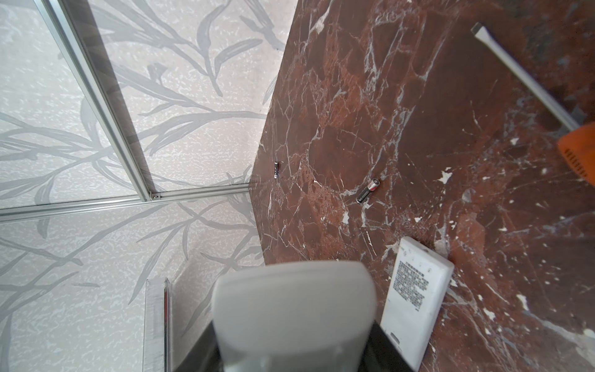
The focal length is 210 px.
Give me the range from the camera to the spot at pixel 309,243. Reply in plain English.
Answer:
The camera depth at the spot at pixel 309,243 is 451 mm.
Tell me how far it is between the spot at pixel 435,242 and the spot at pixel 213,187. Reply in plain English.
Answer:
A straight line from the spot at pixel 435,242 to the spot at pixel 213,187 would be 852 mm long.
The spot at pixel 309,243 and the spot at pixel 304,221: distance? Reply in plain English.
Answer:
A string stretched from the spot at pixel 309,243 to the spot at pixel 304,221 would measure 46 mm.
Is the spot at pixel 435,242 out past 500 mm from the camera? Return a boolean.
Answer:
False
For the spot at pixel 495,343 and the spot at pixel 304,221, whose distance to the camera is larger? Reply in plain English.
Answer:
Looking at the spot at pixel 495,343 and the spot at pixel 304,221, the one further back is the spot at pixel 304,221.
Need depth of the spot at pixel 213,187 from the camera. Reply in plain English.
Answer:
The depth of the spot at pixel 213,187 is 912 mm.
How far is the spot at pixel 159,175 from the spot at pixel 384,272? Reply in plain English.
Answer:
distance from the spot at pixel 159,175 to the spot at pixel 384,272 is roughly 772 mm
